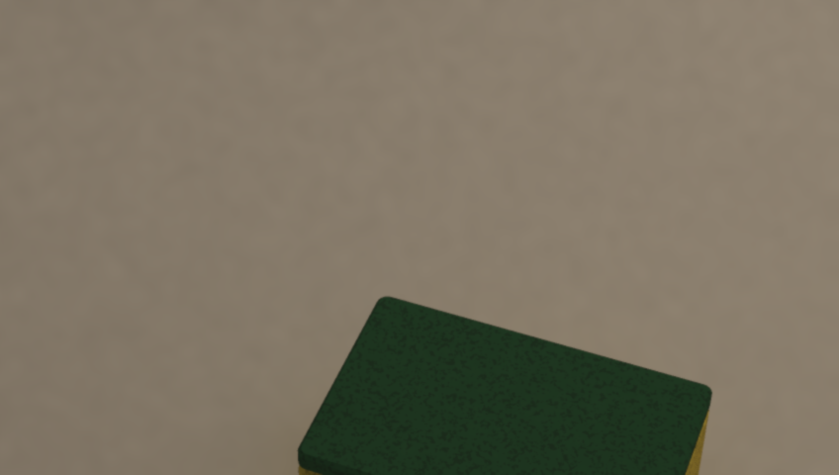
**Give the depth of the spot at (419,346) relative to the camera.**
54.7 cm.

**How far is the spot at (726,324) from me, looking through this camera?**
60.6 cm.

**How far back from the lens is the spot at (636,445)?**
52.3 cm.

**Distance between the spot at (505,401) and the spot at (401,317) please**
4.0 cm.

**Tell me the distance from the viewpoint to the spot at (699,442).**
53.7 cm.

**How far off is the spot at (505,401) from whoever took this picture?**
53.3 cm.

